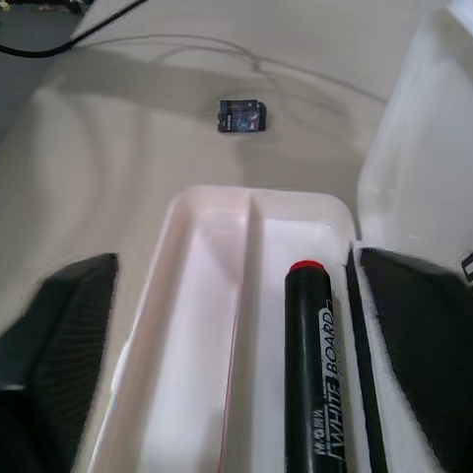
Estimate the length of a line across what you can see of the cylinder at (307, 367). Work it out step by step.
Physical size ≈ 1.8 cm
Edge pixels: (285, 368), (339, 366)
Size in the image = √((339 − 285)² + (368 − 366)²) = 54 px
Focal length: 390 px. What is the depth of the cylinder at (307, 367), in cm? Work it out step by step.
Distance = focal length × physical size / size in the image = 390 × 1.8 / 54 = 13.0 cm
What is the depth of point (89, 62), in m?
0.30
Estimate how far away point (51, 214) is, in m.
0.19
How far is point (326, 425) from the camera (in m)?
0.12
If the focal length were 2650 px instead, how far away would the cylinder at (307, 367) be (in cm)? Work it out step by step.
Distance = focal length × physical size / size in the image = 2650 × 1.8 / 54 = 88.3 cm
